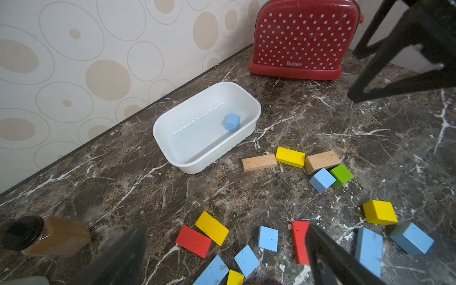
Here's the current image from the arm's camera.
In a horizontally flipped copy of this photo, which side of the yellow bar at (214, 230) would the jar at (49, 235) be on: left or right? Right.
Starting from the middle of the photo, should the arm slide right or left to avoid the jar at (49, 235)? Right.
